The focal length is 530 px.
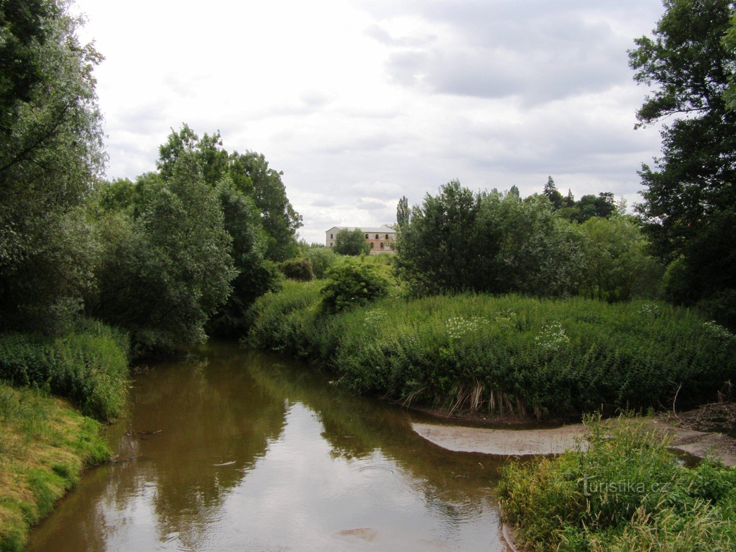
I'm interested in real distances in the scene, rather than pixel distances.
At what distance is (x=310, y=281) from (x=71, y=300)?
20.8 metres

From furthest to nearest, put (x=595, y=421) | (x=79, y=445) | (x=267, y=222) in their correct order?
(x=267, y=222) > (x=595, y=421) > (x=79, y=445)

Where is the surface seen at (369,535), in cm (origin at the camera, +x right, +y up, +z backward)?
(2, -378, -772)

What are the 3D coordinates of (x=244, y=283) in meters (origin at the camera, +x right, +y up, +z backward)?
(-7.41, -0.46, -31.72)

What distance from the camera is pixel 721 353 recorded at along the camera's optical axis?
13969 millimetres

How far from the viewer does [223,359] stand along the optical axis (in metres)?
25.5

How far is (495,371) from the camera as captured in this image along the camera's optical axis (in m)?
13.5

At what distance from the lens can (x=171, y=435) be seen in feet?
42.1

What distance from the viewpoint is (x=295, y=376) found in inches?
835

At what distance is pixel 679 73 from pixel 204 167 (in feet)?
99.5

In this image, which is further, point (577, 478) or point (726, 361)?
point (726, 361)

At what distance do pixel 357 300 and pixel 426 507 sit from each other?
14.3 m

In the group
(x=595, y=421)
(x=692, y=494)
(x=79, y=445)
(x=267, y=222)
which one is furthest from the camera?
(x=267, y=222)

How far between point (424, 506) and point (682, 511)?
4189 millimetres

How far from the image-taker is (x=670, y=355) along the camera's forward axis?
13.5 metres

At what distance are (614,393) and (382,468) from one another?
6276mm

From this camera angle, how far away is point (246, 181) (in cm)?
4341

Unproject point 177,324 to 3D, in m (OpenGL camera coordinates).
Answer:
(-8.11, -2.08, -22.48)

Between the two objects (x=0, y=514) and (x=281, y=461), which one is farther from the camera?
(x=281, y=461)

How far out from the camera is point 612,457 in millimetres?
6816

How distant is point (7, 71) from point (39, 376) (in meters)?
6.54

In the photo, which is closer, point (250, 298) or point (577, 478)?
point (577, 478)

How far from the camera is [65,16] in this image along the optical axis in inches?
572
